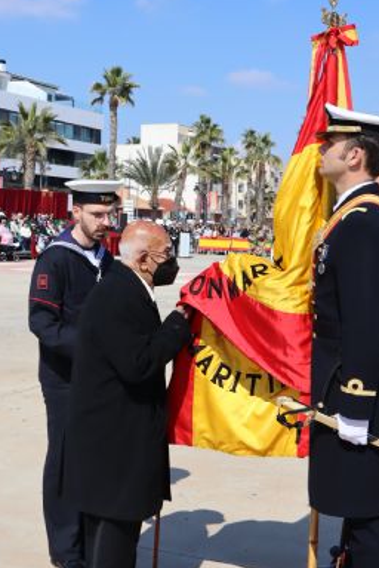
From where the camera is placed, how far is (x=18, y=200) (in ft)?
116

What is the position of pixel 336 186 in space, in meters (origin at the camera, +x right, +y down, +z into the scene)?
(0.52, -0.34, 3.21)

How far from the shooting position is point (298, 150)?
12.8 ft

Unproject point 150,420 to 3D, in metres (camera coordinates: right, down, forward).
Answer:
(-0.15, 0.53, 3.49)

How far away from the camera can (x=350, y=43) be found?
3.96 metres

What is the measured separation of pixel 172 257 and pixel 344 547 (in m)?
1.38

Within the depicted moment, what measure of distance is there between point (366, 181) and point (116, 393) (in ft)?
3.97

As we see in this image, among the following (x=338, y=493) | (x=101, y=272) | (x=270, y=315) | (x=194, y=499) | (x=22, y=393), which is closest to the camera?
(x=338, y=493)

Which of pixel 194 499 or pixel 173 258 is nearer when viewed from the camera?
pixel 173 258

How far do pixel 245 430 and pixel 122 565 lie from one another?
29.3 inches

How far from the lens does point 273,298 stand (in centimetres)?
371

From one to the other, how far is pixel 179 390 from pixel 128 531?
641 millimetres

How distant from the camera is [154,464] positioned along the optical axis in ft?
11.5

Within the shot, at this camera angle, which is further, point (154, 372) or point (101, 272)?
point (101, 272)

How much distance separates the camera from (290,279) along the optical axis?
12.3 feet

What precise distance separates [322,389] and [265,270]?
0.79 metres

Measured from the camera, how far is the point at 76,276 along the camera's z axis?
4294 millimetres

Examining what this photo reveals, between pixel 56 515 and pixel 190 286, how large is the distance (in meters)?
1.33

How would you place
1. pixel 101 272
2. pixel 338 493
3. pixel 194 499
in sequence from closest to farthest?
1. pixel 338 493
2. pixel 101 272
3. pixel 194 499

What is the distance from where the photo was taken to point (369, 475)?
9.92ft

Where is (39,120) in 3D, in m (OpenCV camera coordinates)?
(-11.14, -12.04, 67.38)

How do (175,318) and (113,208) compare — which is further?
(113,208)

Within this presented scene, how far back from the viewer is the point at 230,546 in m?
4.71
